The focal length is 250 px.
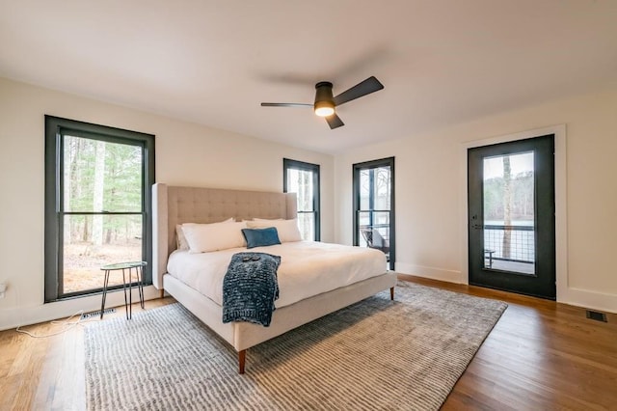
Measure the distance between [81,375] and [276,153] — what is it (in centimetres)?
402

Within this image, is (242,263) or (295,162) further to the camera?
(295,162)

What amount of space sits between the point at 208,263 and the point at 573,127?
467cm

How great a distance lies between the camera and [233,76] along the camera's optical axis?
261 cm

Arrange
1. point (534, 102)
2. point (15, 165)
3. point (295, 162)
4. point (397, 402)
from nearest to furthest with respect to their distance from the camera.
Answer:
1. point (397, 402)
2. point (15, 165)
3. point (534, 102)
4. point (295, 162)

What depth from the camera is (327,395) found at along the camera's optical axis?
1650 mm

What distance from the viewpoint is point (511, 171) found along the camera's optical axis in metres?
3.66

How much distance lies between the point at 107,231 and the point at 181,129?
5.63ft

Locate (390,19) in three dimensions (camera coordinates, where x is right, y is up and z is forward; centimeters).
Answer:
(60, 136, 183)

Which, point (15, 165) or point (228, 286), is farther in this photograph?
point (15, 165)

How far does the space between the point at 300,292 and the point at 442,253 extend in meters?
3.17

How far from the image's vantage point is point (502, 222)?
3711 mm

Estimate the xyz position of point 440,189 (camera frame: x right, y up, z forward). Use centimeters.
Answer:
(229, 28, 436)

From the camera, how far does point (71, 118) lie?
9.67ft

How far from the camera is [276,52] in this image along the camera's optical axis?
221 cm

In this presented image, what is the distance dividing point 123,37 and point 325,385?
3.05 metres

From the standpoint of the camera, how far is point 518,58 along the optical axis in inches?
91.4

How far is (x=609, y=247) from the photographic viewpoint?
297 centimetres

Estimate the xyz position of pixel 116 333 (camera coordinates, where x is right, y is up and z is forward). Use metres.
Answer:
(-1.90, -1.26, 2.48)

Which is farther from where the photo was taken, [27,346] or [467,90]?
[467,90]

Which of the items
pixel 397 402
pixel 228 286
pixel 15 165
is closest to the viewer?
pixel 397 402

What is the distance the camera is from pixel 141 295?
10.2 ft

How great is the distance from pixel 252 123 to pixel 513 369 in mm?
4096
